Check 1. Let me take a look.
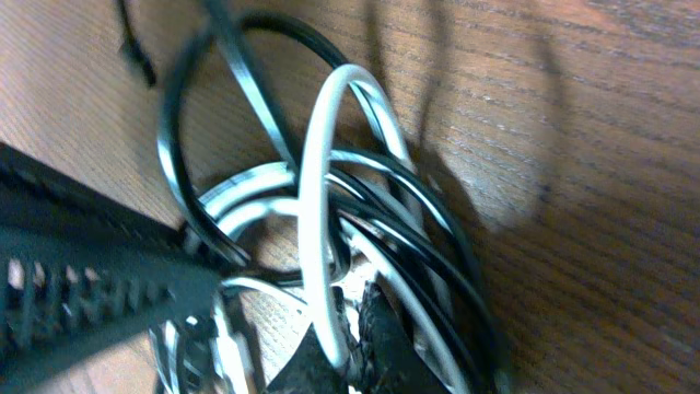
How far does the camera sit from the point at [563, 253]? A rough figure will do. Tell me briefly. I'd estimate 3 inches.
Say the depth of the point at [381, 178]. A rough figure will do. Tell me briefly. About 4 inches.
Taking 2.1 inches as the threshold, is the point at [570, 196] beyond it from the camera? yes
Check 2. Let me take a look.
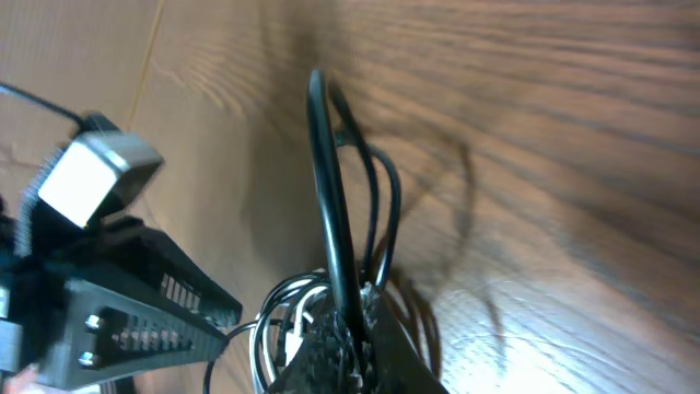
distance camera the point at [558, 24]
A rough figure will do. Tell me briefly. Looks like 6 inches.
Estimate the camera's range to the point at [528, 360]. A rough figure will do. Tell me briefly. Somewhere near 5 inches.
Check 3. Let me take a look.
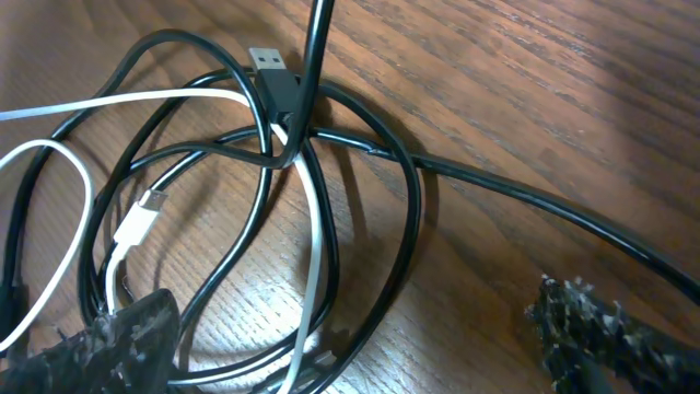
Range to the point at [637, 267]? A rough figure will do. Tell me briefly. Approximately 4 inches.
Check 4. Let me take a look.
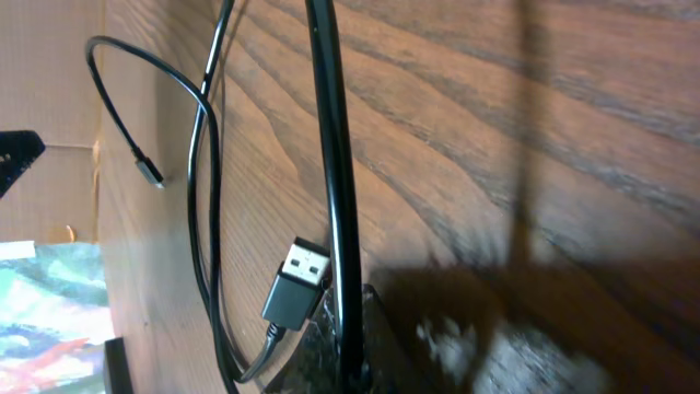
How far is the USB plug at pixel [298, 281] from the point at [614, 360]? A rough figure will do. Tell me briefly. ~3 inches
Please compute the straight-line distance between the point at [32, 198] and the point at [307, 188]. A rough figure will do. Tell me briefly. Looks like 31 inches.
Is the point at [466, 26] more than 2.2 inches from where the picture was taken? yes
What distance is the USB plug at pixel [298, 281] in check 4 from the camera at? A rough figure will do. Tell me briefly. Close to 4 inches.
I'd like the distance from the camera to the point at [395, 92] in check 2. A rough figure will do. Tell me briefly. Looks like 8 inches.
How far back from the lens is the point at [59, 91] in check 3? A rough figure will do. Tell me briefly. 7 inches or so.
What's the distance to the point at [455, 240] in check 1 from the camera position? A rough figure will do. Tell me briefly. I'd estimate 3 inches.
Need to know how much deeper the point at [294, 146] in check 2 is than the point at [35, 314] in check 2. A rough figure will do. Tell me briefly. The gap is 4 inches.
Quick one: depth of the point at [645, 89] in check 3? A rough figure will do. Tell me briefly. 4 inches or so.
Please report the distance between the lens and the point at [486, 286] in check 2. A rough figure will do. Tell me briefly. I'd say 6 inches.
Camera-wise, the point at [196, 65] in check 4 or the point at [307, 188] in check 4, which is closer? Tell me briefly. Should be the point at [307, 188] in check 4.
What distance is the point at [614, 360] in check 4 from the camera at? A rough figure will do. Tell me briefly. Close to 2 inches.
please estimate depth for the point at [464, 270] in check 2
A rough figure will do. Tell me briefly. It's roughly 6 inches from the lens.
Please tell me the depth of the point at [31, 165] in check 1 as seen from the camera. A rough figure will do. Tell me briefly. It's roughly 4 inches from the lens.
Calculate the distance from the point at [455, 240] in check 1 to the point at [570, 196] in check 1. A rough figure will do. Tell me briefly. Close to 1 inch.
